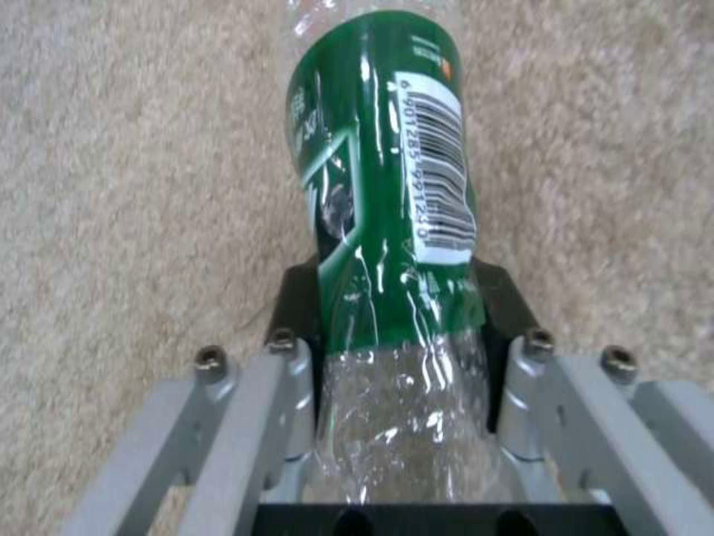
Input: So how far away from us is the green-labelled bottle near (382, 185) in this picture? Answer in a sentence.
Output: The green-labelled bottle near (382, 185) has a depth from the camera of 9.1 centimetres.
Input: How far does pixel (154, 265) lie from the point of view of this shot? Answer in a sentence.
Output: Along the camera's viewing axis, pixel (154, 265) is 15.8 centimetres out.
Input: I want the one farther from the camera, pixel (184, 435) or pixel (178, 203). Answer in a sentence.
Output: Comparing pixel (178, 203) and pixel (184, 435), the more distant object is pixel (178, 203).
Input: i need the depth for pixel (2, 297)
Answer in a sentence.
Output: Pixel (2, 297) appears at a camera distance of 17.4 centimetres.
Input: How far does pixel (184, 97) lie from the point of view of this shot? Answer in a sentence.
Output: In camera coordinates, pixel (184, 97) has a depth of 17.6 centimetres.
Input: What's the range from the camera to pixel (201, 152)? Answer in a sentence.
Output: In this image, the depth of pixel (201, 152) is roughly 16.6 centimetres.
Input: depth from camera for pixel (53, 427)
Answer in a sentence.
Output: The distance from the camera to pixel (53, 427) is 15.2 centimetres.
